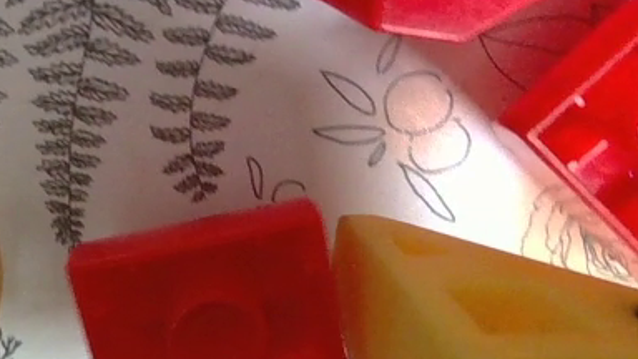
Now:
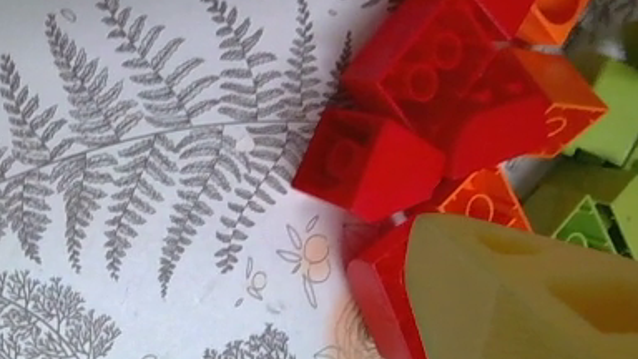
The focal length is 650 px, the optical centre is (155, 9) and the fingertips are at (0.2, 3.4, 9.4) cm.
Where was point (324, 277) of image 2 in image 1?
[458, 155]
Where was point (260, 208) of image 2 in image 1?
[239, 55]
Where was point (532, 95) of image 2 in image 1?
out of view
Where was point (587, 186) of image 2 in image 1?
out of view
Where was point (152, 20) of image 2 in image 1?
out of view
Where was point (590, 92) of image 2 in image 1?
out of view
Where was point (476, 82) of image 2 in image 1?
out of view
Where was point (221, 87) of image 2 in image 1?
out of view
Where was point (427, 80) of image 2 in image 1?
out of view
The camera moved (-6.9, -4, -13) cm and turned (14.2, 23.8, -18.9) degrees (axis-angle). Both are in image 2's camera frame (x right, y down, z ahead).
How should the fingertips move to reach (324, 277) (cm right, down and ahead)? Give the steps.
In image 1: (458, 155)
Lens distortion: small
Without the rotation = (458, 155) rotated by (-14.2, -23.8, 18.9) degrees = (97, 367)
Disparity in x = 97 - 324 = -227 px
Pixels from centre = 97 - 155 = -58 px
Depth = (focal length * move right - pixels from centre * move ahead) / disparity = (650 * (-6.9) - (-58) * (-13)) / (-227) = (-4485 - 754) / (-227) = -5239 / (-227) = 23.1 cm
Right of the camera = (x - centre x) * depth / focal length = (324 - 155) * 23.1 / 650 = 6.0 cm
Down from the camera = (y - centre y) * depth / focal length = (277 - 9) * 23.1 / 650 = 9.5 cm
From the fingertips = (right, down, depth) - fingertips = (6.0, 9.5, 23.1) - (0.2, 3.4, 9.4) = (5.8, 6.1, 13.7) cm
Would the fingertips close on that exact spot? no
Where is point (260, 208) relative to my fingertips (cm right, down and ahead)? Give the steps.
In image 1: (239, 55)
Lens distortion: small
Without the rotation = (239, 55) rotated by (-14.2, -23.8, 18.9) degrees = (-87, 208)
Disparity in x = -87 - 260 = -347 px
Pixels from centre = -87 - 155 = -242 px
Depth = (focal length * move right - pixels from centre * move ahead) / disparity = (650 * (-6.9) - (-242) * (-13)) / (-347) = (-4485 - 3146) / (-347) = -7631 / (-347) = 22.0 cm
Right of the camera = (x - centre x) * depth / focal length = (260 - 155) * 22.0 / 650 = 3.6 cm
Down from the camera = (y - centre y) * depth / focal length = (208 - 9) * 22.0 / 650 = 6.7 cm
From the fingertips = (right, down, depth) - fingertips = (3.6, 6.7, 22.0) - (0.2, 3.4, 9.4) = (3.4, 3.3, 12.6) cm
Would the fingertips close on that exact spot? no
